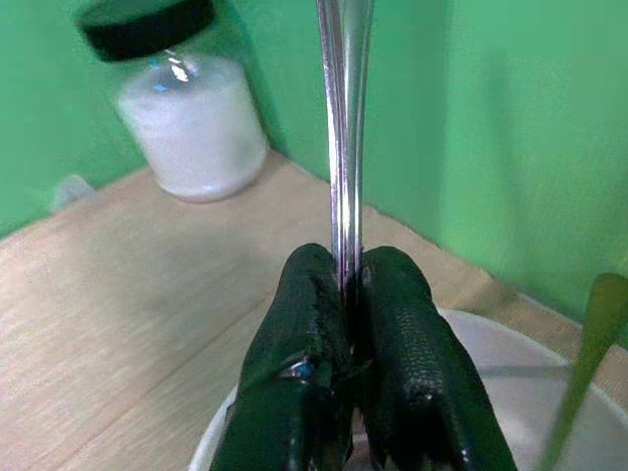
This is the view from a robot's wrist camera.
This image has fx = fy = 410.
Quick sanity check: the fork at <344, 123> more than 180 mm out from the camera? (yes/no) no
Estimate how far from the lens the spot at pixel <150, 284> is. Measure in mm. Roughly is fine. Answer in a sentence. The camera is 301 mm from the spot at pixel <150, 284>.
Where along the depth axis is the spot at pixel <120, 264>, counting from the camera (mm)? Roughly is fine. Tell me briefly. 322 mm or so.
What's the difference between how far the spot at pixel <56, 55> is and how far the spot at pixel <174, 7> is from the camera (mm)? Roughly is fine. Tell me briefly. Estimated 65 mm.
